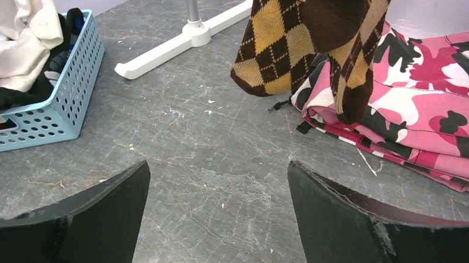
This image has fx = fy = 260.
- Where is the blue basket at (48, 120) left-right relative to the gripper fingers, and how far? (in centimeters)
- 23.9 cm to the left
- How much left-right adjustment before the fingers are lined up with the pink camouflage cloth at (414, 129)? (in centimeters)
- 23.4 cm to the right
- Tell me whether the jaws would still fall short of the blue basket once pushed 30 cm along their axis. Yes or no?
- No
- What distance is the pink camouflage cloth from the camera at? (in centimeters)
- Around 30.7 cm
